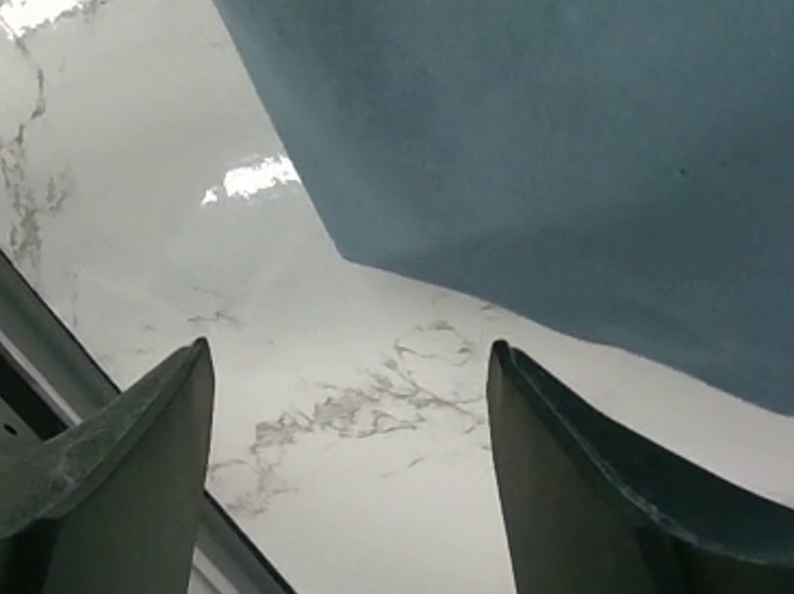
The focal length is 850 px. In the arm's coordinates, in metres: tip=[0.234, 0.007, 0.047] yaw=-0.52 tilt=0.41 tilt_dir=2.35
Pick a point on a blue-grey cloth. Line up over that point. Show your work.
Blue-grey cloth: pixel (647, 44)
Where the gripper would land: (422, 230)
Offset right in the picture ≈ 0.034 m
Offset up in the picture ≈ 0.051 m
Picture right, in the arm's axes = (cos(yaw), sin(yaw)) = (cos(-0.52), sin(-0.52)) = (0.868, -0.497)
Picture up, in the arm's axes = (-sin(yaw), cos(yaw)) = (0.497, 0.868)
Move = offset right · picture right + offset up · picture up = 0.034 · (0.868, -0.497) + 0.051 · (0.497, 0.868) = (0.055, 0.027) m
Goal = tip + move = (0.234, 0.007) + (0.055, 0.027) = (0.289, 0.034) m
Distance to move = √(0.055² + 0.027²) = 0.061 m
Already lined up (within 0.02 m)? 0.061 ≥ 0.02, so no
